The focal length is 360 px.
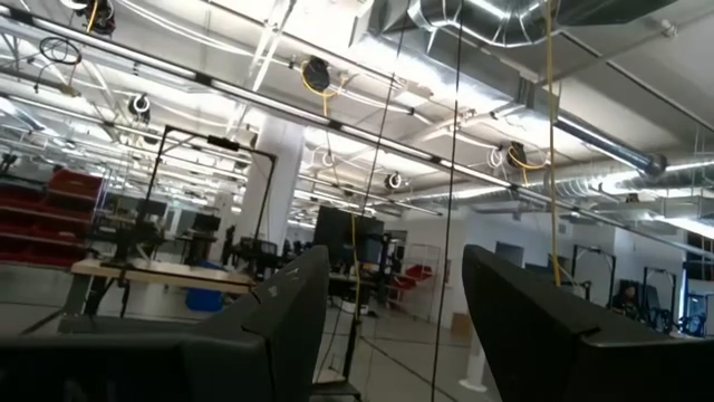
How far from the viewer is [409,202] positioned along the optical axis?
5.77 metres

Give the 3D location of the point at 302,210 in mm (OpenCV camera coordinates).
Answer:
(-804, 82, 5101)

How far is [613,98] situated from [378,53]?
2.22m

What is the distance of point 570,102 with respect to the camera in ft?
11.07

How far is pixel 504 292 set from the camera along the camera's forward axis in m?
0.08

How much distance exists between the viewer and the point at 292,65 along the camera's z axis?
3.89m

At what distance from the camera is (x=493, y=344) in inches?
3.38

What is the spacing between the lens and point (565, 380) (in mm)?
61

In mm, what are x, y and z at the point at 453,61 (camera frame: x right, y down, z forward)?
(672, -1025, 2588)

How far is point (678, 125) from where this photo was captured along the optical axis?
11.133ft

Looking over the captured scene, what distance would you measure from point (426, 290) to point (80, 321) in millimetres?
4458

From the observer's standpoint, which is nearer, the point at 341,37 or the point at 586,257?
the point at 341,37

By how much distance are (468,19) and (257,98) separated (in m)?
1.97

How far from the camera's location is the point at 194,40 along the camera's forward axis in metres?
3.77

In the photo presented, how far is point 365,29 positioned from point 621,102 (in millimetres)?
2468

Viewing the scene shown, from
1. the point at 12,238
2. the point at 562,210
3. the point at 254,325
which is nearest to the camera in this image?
the point at 254,325

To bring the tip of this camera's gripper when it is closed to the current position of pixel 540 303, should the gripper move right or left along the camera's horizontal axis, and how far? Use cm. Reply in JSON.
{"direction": "right", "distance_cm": 2.4}

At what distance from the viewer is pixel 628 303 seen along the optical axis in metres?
4.68

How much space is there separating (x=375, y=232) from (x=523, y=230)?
3533 mm

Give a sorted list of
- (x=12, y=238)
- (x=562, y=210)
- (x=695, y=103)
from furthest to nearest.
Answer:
(x=562, y=210) → (x=12, y=238) → (x=695, y=103)

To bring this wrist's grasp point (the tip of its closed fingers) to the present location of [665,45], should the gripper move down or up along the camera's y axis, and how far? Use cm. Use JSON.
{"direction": "up", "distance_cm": 114.6}

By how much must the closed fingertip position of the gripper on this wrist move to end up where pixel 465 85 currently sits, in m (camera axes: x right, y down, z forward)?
(0.804, -0.935, 2.662)

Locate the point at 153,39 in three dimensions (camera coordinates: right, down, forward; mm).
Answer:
(-2239, -1787, 3876)

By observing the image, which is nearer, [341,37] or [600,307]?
[600,307]

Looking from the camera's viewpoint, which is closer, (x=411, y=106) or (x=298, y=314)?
(x=298, y=314)

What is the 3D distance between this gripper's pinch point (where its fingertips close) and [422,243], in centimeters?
569.8

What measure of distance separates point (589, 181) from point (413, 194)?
2.38m
